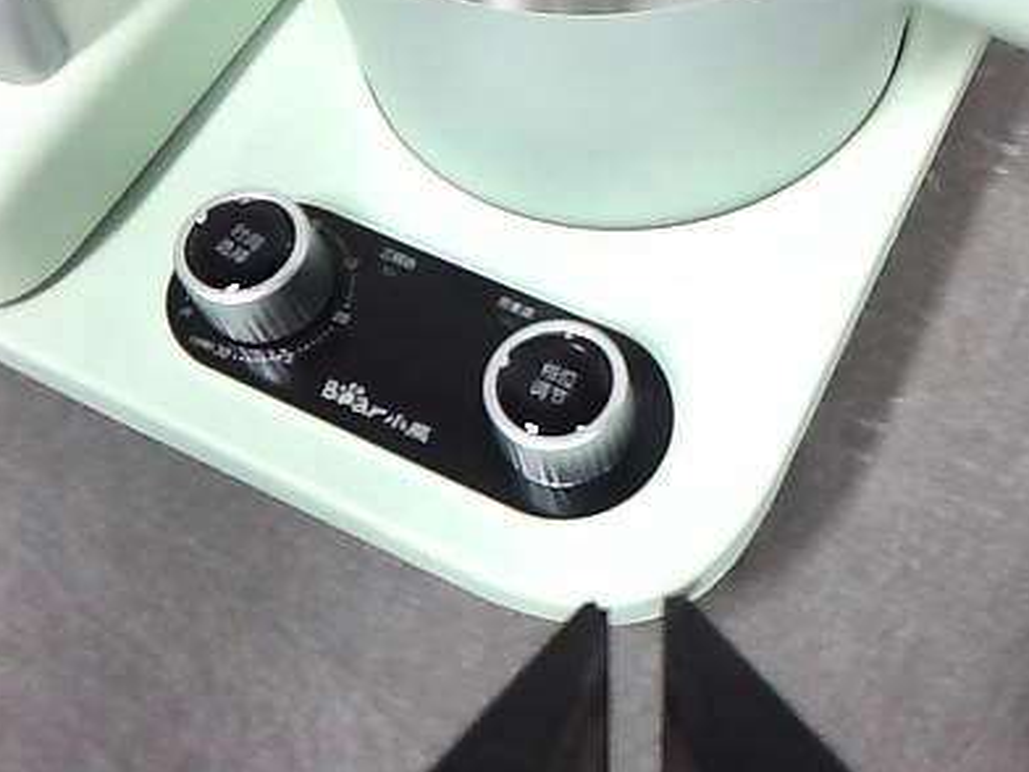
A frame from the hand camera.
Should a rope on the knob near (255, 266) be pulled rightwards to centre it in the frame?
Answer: yes
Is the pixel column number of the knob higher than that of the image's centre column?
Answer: no
